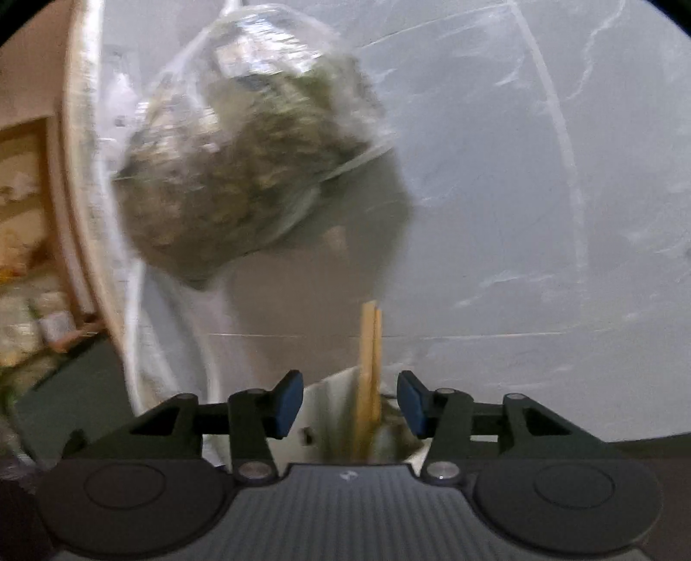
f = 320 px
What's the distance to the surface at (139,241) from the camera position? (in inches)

The camera is 10.5 in from the surface at (139,241).

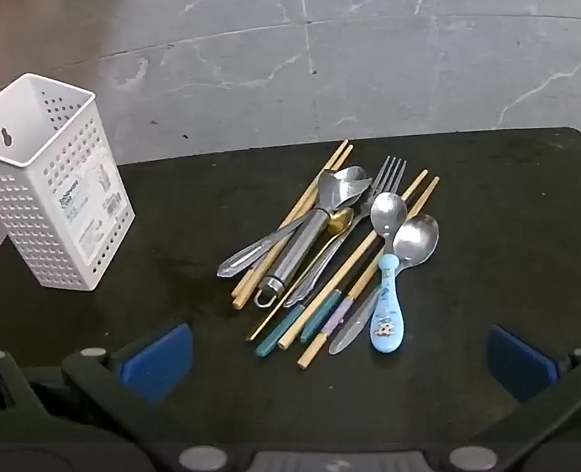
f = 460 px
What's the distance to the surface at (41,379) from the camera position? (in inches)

The camera is 3.2 in from the surface at (41,379).

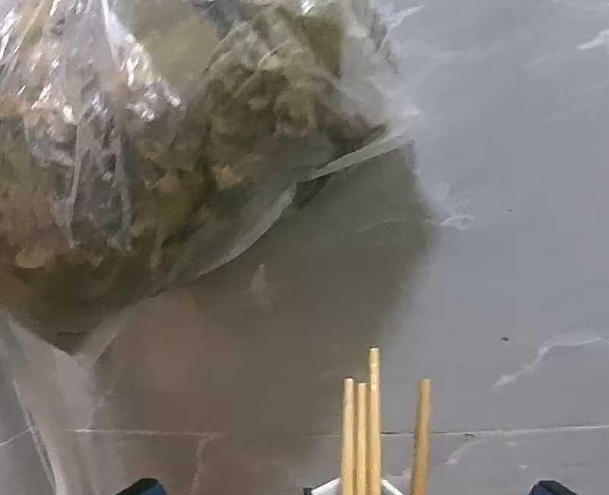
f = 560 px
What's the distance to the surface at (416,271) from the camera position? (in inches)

The camera is 13.3 in from the surface at (416,271).

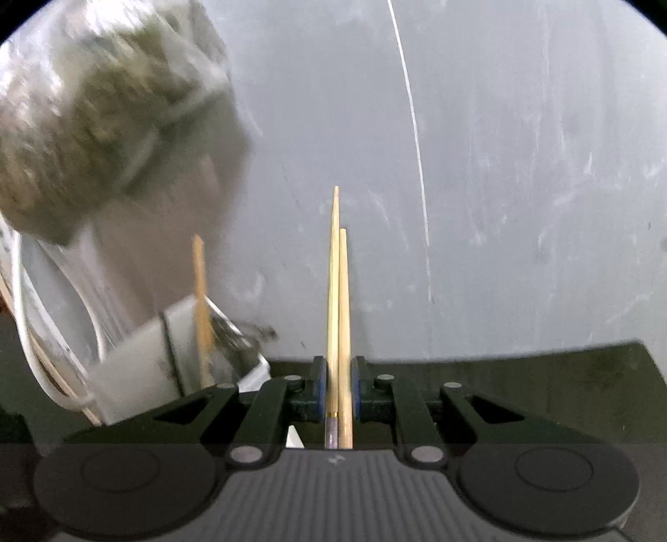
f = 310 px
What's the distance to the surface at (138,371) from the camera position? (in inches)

The camera is 7.6 in from the surface at (138,371).

